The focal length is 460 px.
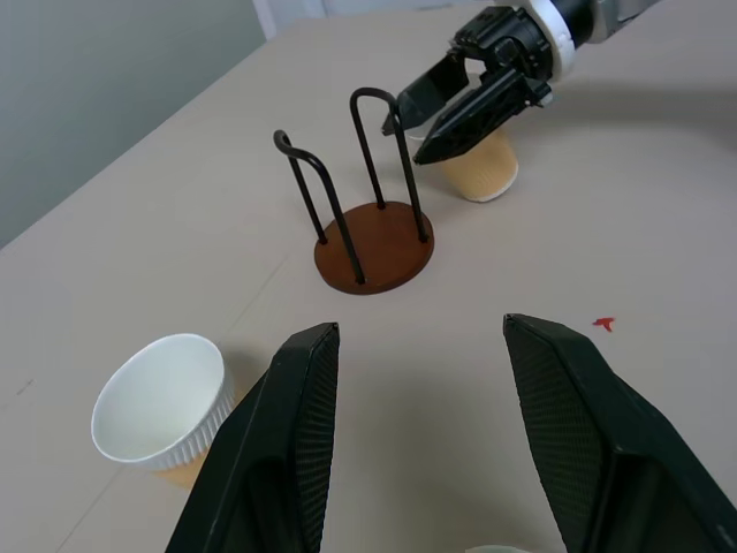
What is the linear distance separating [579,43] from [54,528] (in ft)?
1.48

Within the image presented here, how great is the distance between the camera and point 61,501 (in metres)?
0.29

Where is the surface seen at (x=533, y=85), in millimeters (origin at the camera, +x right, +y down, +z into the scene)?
(101, -117, 274)

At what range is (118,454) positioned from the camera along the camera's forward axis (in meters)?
0.21

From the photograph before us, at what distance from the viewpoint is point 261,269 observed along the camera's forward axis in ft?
1.28

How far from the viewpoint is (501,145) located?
34.3 cm

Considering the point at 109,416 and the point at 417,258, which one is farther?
the point at 417,258

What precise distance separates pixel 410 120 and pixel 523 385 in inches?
10.63

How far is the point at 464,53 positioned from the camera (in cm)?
29.9

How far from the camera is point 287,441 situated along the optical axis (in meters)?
0.06

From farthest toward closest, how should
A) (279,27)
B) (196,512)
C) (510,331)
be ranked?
(279,27), (510,331), (196,512)

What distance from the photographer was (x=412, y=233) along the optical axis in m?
0.36

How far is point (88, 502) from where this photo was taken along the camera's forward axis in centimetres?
28.4

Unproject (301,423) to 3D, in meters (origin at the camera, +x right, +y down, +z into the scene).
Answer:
(-0.010, 0.022, 0.067)

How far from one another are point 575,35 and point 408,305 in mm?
204

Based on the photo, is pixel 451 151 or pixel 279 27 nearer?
pixel 451 151

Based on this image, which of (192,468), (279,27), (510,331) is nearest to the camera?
(510,331)

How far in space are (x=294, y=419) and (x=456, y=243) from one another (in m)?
0.30

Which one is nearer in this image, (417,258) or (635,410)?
(635,410)

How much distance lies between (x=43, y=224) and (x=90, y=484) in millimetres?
383

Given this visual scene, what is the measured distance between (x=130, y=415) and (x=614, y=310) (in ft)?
0.94

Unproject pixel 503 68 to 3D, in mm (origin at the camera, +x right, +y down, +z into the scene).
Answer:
(82, -127, 272)

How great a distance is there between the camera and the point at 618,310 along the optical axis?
0.28 meters
